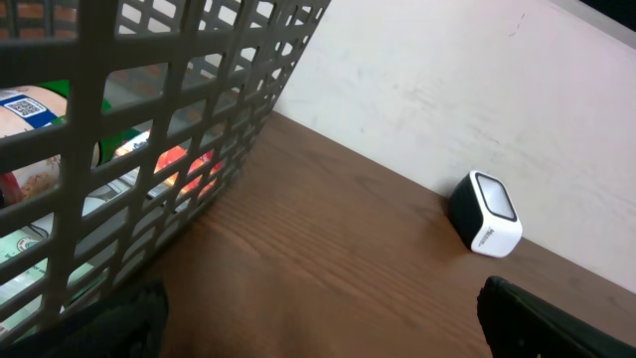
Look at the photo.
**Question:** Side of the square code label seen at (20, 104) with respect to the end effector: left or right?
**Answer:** left

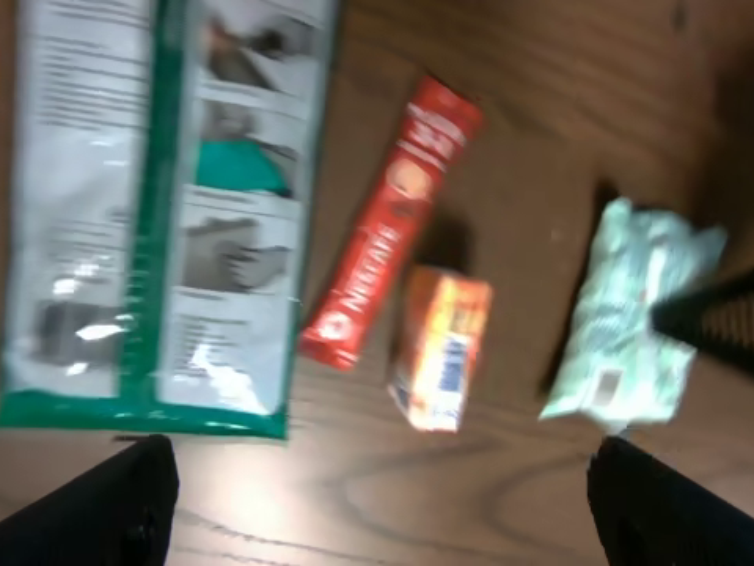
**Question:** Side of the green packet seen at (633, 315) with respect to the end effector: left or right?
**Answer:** right

